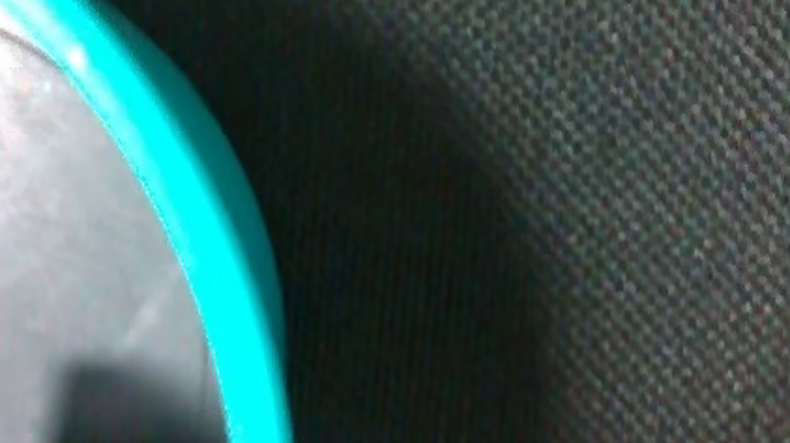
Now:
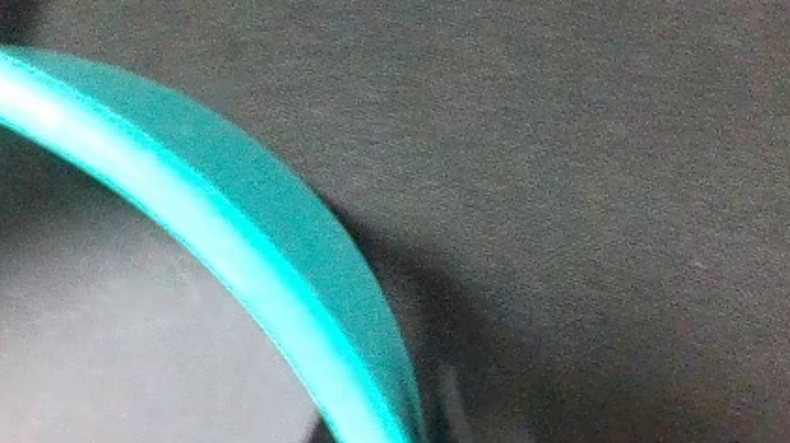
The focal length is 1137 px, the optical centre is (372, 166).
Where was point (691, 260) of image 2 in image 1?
out of view
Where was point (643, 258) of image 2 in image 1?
out of view
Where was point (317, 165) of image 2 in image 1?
out of view
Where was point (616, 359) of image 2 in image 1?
out of view
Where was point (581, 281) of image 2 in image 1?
out of view
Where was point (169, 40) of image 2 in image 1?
out of view
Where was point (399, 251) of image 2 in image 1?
out of view
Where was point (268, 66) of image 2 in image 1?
out of view
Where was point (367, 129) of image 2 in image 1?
out of view
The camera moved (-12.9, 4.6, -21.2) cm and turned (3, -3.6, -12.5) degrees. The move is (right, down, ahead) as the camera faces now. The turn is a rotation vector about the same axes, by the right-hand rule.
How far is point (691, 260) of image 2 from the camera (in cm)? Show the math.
Match in image 1: out of view, so can't triangulate
Depth ≈ 35.6 cm
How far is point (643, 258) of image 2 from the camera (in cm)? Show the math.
Match in image 1: out of view, so can't triangulate
Depth ≈ 35.7 cm
